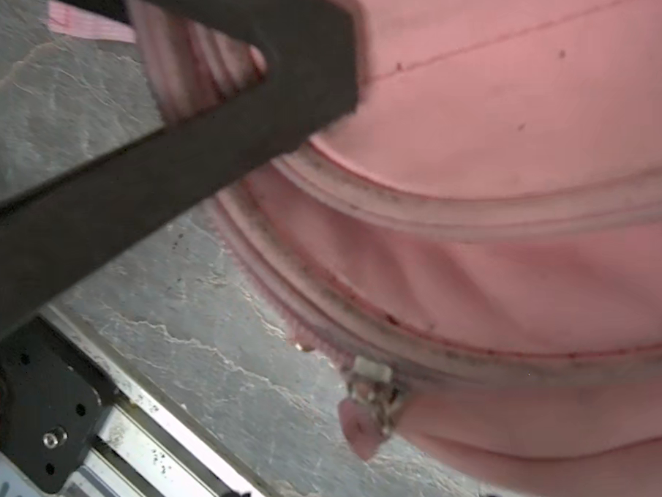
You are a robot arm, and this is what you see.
What's the depth to the spot at pixel column 134, row 157, in millimeters? Format: JSON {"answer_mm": 64}
Could you check if the spot at pixel column 381, row 211 is closer to the camera than 150 millimeters? Format: JSON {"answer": true}
Determine whether the spot at pixel column 524, row 152 is positioned at a distance of less than 200 millimeters from the camera. Format: JSON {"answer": true}
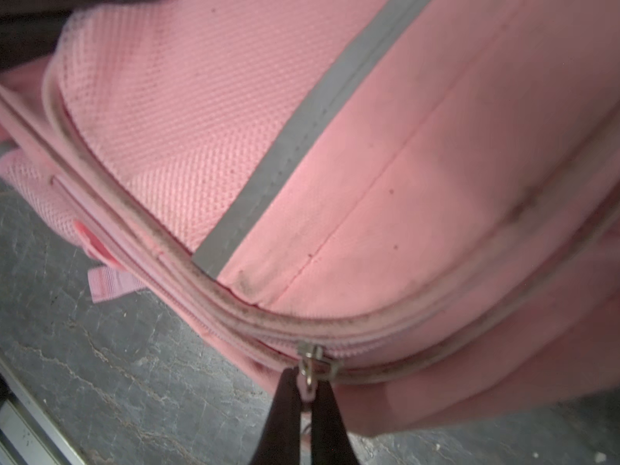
What's the depth to the spot at pixel column 245, row 275, in millimeters? Format: JSON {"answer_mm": 81}
Could you check if the spot at pixel column 49, row 432 is closer to the camera than 400 millimeters? Format: JSON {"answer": true}
Determine whether the spot at pixel column 519, row 170 is positioned at a distance of less than 170 millimeters from the camera. Format: JSON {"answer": true}
